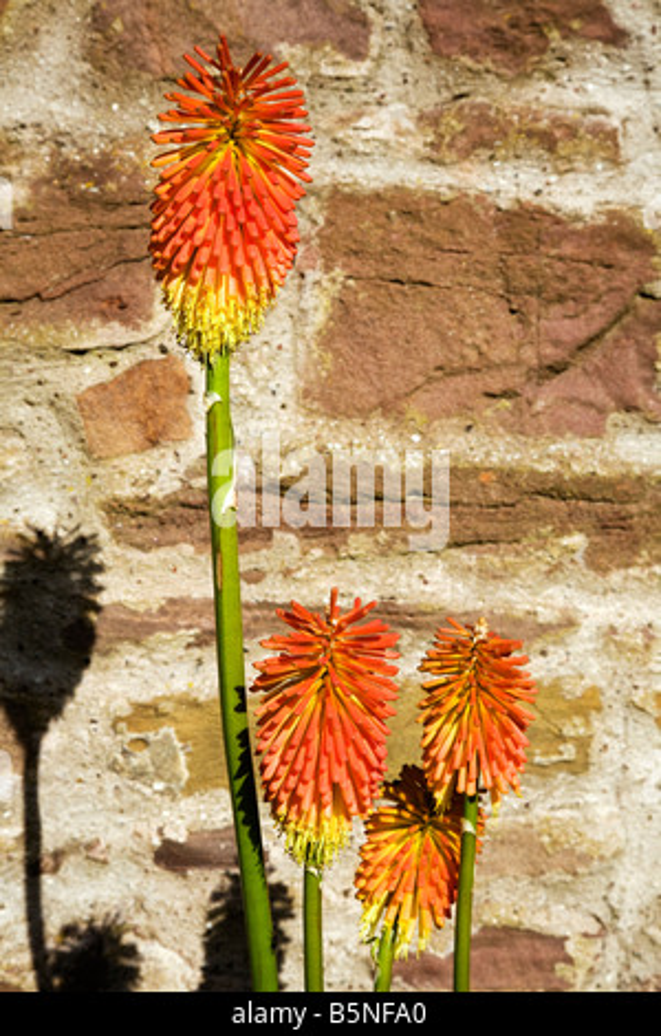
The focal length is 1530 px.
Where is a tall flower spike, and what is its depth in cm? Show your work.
Location: (228, 197)
Edge pixels: (210, 355), (225, 40)
Apparent span = sqrt((225 - 210)**2 + (355 - 40)**2) = 315 px
True span ~ 16.5 cm
Depth = focal length * true span / apparent span = 1530 * 16.5 / 315 = 80.1 cm
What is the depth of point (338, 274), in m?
1.155
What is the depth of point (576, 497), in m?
1.208
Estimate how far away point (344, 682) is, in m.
0.835
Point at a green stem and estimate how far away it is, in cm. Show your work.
Location: (234, 677)
Edge pixels: (212, 364), (261, 990)
Apparent span = sqrt((261 - 212)**2 + (990 - 364)**2) = 628 px
True span ~ 34.3 cm
Depth = focal length * true span / apparent span = 1530 * 34.3 / 628 = 83.6 cm
